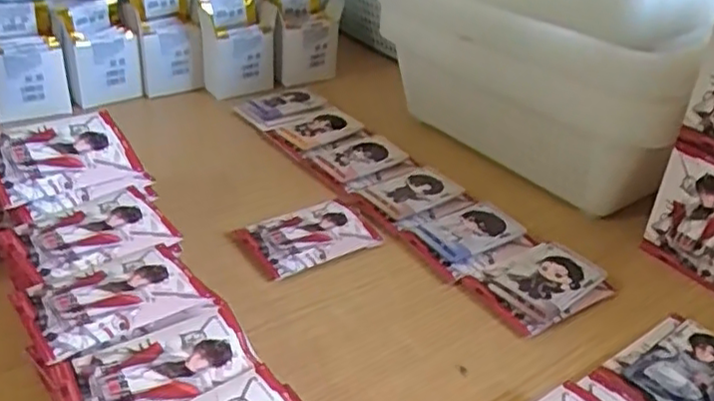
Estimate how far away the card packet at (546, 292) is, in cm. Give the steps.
Endpoints: (459, 280), (614, 293)
Real size ≈ 12.0 cm
Apparent size = √((614 − 459)² + (293 − 280)²) = 156 px
Focal length ≈ 670 px
Distance = focal length × real size / apparent size = 670 × 12.0 / 156 = 51.5 cm
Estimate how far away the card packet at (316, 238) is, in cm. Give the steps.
Endpoints: (232, 232), (382, 240)
Real size ≈ 12.6 cm
Apparent size = √((382 − 232)² + (240 − 232)²) = 150 px
Distance = focal length × real size / apparent size = 670 × 12.6 / 150 = 56.3 cm
